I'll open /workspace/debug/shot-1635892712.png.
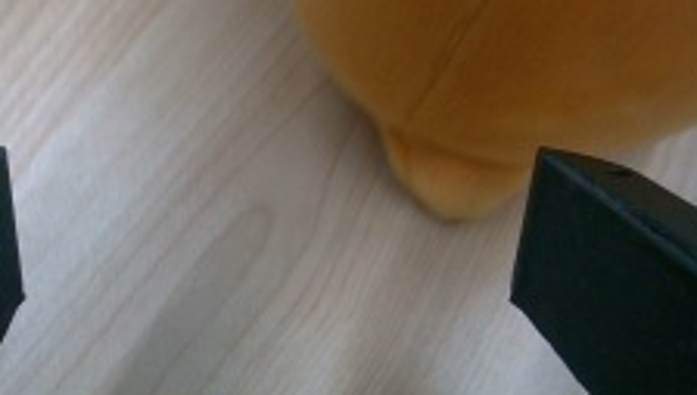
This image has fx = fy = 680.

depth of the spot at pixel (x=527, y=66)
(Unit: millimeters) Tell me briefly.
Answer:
Its depth is about 104 mm.
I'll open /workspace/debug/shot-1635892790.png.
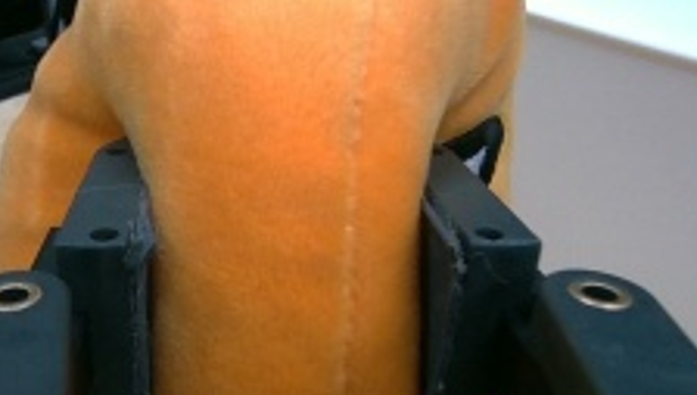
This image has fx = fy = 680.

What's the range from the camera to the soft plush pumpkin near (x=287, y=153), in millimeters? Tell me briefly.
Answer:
The soft plush pumpkin near (x=287, y=153) sits about 80 mm away.
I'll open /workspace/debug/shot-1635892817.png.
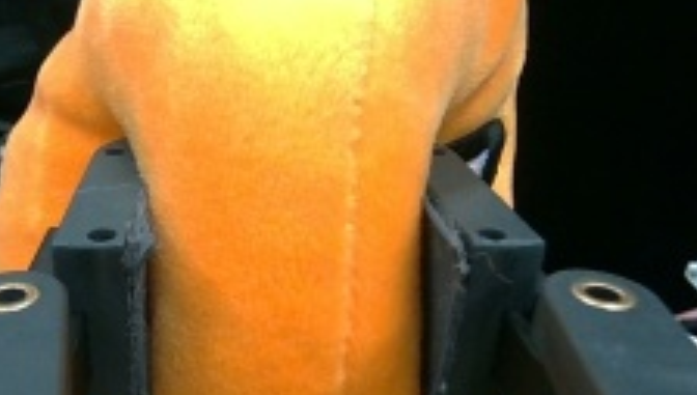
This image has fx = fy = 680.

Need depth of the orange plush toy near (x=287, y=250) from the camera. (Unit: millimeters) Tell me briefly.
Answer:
Depth: 83 mm.
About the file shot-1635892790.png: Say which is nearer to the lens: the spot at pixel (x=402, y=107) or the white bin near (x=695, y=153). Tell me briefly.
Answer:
The spot at pixel (x=402, y=107) is nearer the lens.
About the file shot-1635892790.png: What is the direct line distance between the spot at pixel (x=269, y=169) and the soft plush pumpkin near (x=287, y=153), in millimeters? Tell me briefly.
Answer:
About 3 mm.
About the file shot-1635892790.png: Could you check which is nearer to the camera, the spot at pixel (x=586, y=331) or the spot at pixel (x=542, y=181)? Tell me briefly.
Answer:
the spot at pixel (x=586, y=331)
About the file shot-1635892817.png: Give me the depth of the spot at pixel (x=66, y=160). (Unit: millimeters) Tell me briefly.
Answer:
Roughly 108 mm from the viewpoint.
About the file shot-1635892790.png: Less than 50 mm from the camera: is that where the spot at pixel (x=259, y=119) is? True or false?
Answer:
false
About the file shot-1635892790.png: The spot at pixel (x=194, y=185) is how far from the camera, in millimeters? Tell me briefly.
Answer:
The camera is 81 mm from the spot at pixel (x=194, y=185).
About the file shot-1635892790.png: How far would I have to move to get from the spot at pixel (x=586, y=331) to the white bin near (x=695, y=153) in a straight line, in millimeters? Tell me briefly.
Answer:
It comes to 154 mm.
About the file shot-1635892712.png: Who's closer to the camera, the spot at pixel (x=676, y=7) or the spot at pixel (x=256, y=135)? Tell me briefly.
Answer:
The spot at pixel (x=676, y=7) is nearer.
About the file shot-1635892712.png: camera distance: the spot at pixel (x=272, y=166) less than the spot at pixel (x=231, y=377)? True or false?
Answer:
false
